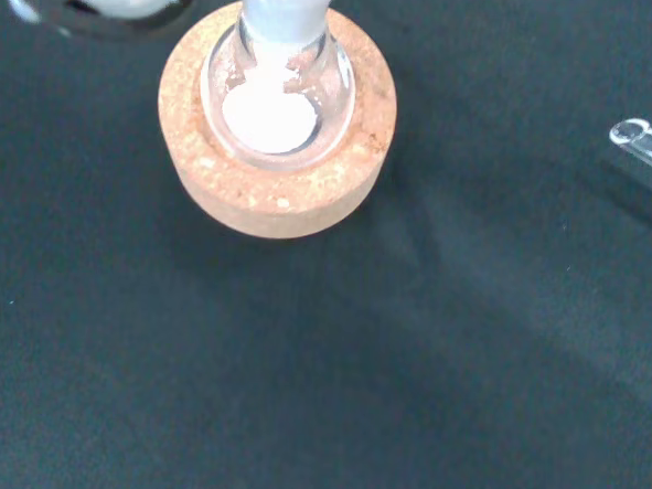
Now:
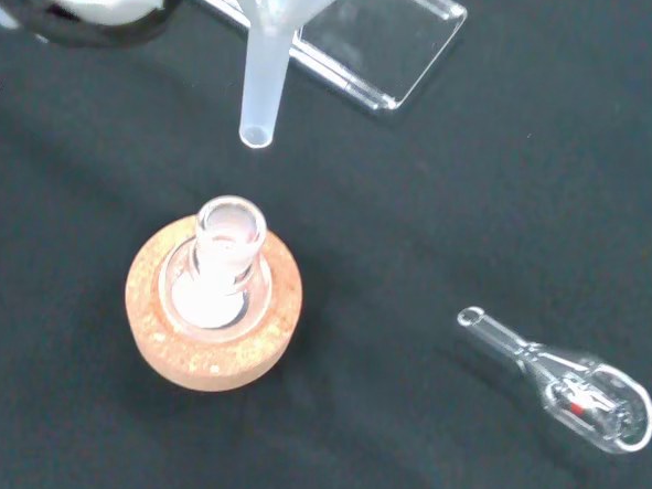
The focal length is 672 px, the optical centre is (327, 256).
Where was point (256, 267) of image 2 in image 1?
[332, 59]
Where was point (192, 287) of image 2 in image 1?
[246, 93]
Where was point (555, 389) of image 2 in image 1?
out of view
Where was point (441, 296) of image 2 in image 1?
[583, 110]
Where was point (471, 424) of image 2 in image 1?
[627, 276]
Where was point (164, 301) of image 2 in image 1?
[211, 117]
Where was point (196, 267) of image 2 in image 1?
[250, 56]
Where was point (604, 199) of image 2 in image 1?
out of view
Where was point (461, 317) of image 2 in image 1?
[615, 133]
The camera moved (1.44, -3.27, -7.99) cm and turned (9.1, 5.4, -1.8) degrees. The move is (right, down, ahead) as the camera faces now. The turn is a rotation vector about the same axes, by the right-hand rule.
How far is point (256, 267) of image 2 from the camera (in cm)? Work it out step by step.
In image 1: (332, 59)
Lens distortion: small
With the camera's turn undone = (332, 59) rotated by (-9.1, -5.4, 1.8) degrees = (274, 170)
Shift in y = 170 - 267 = -97 px
Pixels from centre = 170 - 256 = -86 px
Depth = (focal length × move down - pixels from centre × move ahead) / shift = (672 × (-3.27) - (-86) × (-7.99)) / (-97) = (-2197.44 - 687.14) / (-97) = -2884.58 / (-97) = 29.7 cm
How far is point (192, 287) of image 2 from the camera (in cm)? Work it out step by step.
In image 1: (246, 93)
Lens distortion: small
With the camera's turn undone = (246, 93) rotated by (-9.1, -5.4, 1.8) degrees = (187, 198)
Shift in y = 198 - 287 = -89 px
Pixels from centre = 198 - 256 = -58 px
Depth = (focal length × move down - pixels from centre × move ahead) / shift = (672 × (-3.27) - (-58) × (-7.99)) / (-89) = (-2197.44 - 463.42) / (-89) = -2660.86 / (-89) = 29.9 cm
